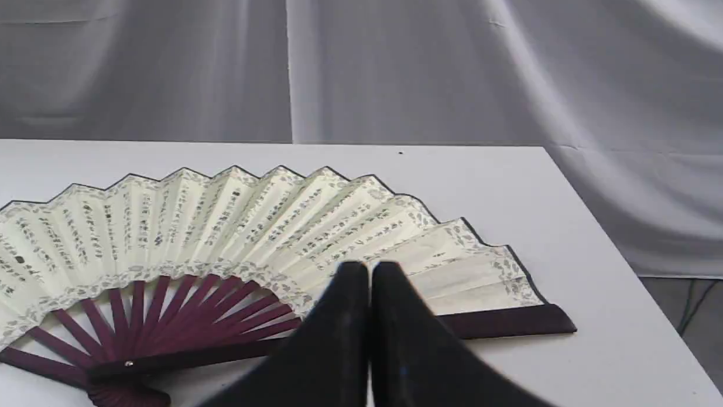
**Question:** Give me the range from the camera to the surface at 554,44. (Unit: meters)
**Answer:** Looks like 1.346 m.

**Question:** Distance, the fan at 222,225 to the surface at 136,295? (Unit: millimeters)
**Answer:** Somewhere around 114 mm.

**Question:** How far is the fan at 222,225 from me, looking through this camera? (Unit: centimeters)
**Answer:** Its depth is about 51.5 cm.

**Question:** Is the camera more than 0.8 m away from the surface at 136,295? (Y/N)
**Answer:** N

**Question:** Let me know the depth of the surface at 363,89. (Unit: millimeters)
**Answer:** 1363 mm, roughly.

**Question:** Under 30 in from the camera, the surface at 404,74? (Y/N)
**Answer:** N

